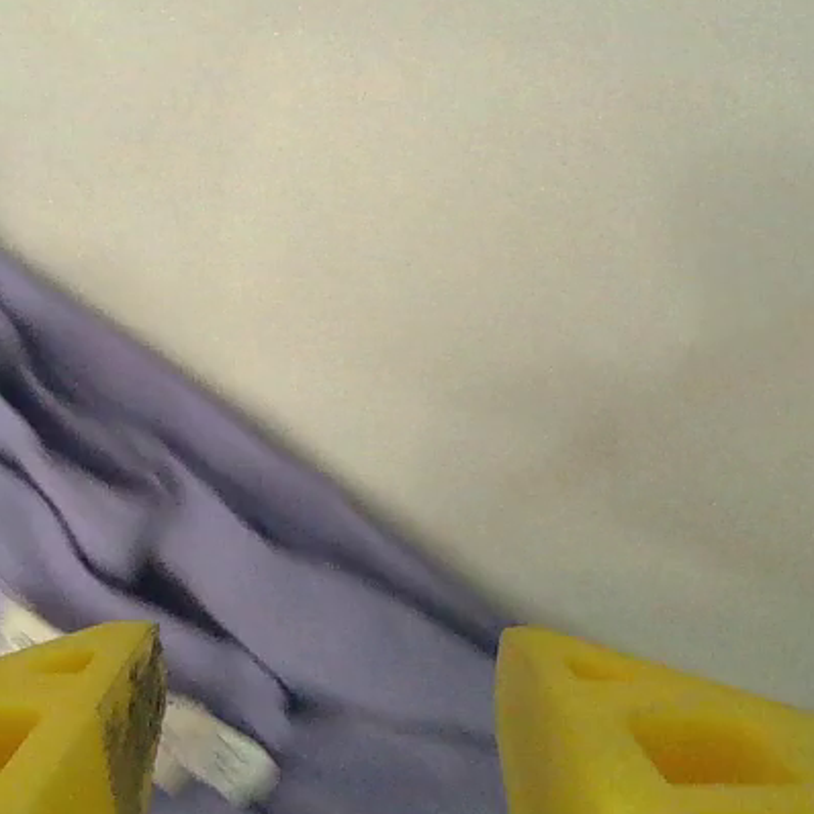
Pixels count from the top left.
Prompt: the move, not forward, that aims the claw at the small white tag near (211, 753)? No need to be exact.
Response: left by 2 cm, down by 4 cm

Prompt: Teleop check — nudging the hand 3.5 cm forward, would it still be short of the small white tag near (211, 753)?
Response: no

